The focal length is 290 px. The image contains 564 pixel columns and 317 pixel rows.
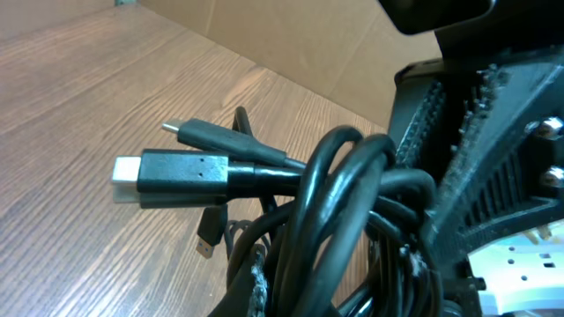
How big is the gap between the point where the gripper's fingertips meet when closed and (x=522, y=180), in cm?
9.3

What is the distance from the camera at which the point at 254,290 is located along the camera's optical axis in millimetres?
66

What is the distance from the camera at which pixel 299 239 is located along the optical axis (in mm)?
68

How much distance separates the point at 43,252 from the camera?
12.57 inches

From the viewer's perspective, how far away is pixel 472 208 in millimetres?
94

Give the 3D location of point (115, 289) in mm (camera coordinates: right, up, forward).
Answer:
(-190, -149, 323)

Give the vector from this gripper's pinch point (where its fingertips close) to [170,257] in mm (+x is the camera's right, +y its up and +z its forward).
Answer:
(-145, -94, 275)

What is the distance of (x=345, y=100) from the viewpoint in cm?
82.7

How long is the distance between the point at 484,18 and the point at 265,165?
0.110m

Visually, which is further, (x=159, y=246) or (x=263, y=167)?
(x=159, y=246)

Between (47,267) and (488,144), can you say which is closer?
(488,144)

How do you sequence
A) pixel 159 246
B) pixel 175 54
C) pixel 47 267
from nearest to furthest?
pixel 47 267
pixel 159 246
pixel 175 54

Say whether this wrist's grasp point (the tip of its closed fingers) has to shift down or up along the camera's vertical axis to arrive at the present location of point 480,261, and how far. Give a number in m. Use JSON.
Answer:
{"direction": "down", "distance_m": 0.076}

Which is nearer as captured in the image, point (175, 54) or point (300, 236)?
point (300, 236)

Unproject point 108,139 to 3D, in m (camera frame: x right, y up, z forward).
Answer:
(-0.276, 0.031, 0.452)

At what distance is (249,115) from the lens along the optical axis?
0.635 m

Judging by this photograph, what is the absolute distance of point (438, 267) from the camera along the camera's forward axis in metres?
0.091

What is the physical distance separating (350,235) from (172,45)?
76.3 centimetres

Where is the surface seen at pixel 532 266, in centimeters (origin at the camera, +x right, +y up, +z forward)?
(24.9, -10.7, 28.3)

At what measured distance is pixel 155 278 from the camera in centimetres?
34.6

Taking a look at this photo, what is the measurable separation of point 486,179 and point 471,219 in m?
0.014

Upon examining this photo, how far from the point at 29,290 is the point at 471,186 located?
40.1 centimetres

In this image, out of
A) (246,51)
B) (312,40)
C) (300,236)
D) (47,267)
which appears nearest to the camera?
(300,236)

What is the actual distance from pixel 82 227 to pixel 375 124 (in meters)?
0.742

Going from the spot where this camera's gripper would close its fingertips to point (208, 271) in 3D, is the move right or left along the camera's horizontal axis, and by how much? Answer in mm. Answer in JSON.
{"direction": "left", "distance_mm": 97}

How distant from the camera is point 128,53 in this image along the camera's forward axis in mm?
616

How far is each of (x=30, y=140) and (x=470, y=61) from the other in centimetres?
51.8
